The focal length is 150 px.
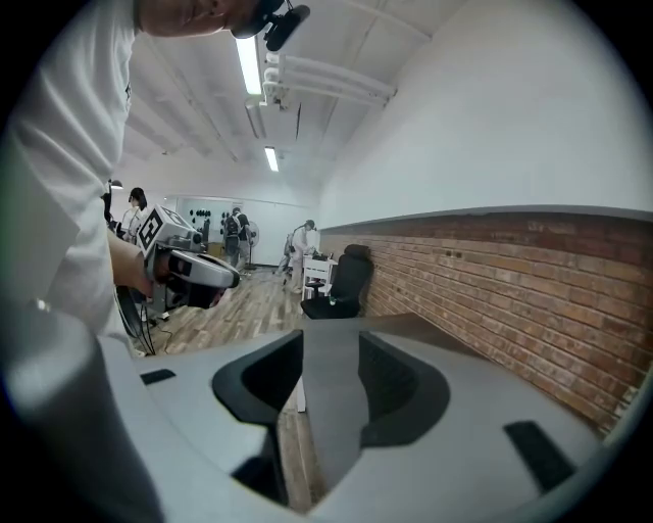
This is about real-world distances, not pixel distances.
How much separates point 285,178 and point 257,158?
1149 millimetres

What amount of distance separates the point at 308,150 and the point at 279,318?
365.9cm

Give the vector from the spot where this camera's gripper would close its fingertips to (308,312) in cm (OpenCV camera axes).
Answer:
(-22.5, 54.9, 146.8)

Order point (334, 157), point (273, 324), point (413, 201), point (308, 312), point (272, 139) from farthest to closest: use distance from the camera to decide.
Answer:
point (334, 157) > point (272, 139) > point (273, 324) > point (308, 312) > point (413, 201)

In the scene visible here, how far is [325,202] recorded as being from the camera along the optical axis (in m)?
4.050

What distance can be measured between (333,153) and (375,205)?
8.950 feet

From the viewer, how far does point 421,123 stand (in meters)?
0.816

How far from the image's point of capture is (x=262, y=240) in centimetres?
491.6

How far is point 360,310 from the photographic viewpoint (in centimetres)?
184.4

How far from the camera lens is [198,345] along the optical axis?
1.182 metres

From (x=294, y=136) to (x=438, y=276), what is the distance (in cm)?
308.3

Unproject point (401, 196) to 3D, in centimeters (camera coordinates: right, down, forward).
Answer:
(54.8, -45.5, 108.5)

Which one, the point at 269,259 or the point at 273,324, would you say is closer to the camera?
the point at 273,324

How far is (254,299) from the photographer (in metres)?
2.592

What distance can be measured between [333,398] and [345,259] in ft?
5.499

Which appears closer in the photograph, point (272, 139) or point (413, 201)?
point (413, 201)

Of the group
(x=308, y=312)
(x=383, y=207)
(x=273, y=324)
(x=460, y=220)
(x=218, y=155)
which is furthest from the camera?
(x=218, y=155)

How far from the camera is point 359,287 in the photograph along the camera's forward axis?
1.664 metres

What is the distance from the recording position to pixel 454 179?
2.078 ft

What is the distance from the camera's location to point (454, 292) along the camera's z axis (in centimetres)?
73.1

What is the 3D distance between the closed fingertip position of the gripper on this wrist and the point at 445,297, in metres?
0.993

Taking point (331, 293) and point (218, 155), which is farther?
point (218, 155)

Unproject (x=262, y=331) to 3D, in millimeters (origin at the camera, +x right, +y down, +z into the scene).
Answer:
(-846, 948, 1719)

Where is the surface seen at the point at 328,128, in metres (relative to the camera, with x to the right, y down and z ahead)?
(-0.045, -2.355, 2.369)

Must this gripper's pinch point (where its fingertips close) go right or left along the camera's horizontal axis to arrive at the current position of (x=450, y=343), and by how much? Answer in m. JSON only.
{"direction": "right", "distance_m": 0.625}

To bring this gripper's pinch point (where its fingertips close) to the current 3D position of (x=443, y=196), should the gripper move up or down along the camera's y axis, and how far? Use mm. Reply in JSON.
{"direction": "up", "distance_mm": 382}

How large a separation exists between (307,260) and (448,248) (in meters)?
1.817
